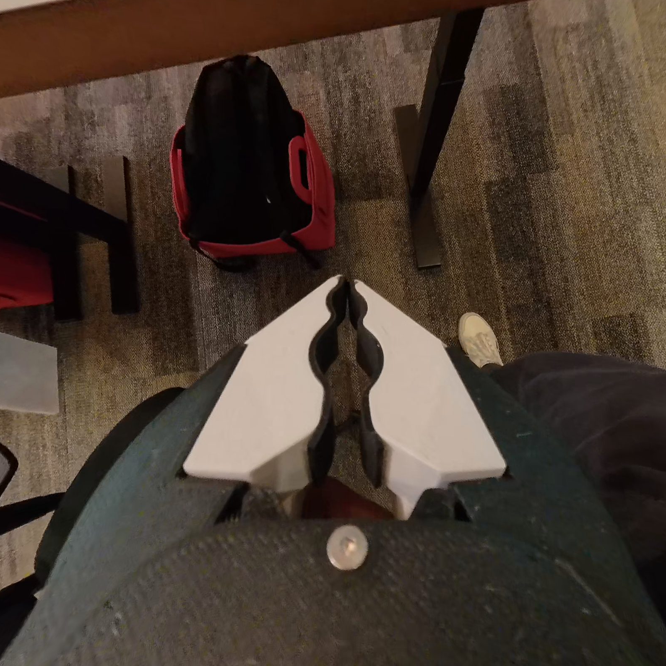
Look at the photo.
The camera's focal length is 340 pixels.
What depth would a depth sensor at the camera report for the spot at pixel (132,77) in mm? Reply in plain English.
The spot at pixel (132,77) lies at roughly 1238 mm from the camera.
Estimate how far from the lens the spot at pixel (161,516) is. Measure in mm. Reply in plain English.
The spot at pixel (161,516) lies at roughly 61 mm from the camera.
distance from camera to the spot at pixel (214,326) in mm? Reply in plain English.
The range from the camera to the spot at pixel (214,326) is 1179 mm.
What's the depth of the spot at pixel (660,489) in this frame in mm? Reply in plain English.
The spot at pixel (660,489) lies at roughly 179 mm from the camera.
Would you say the spot at pixel (47,480) sits under 2200 mm away from the camera?
Yes.
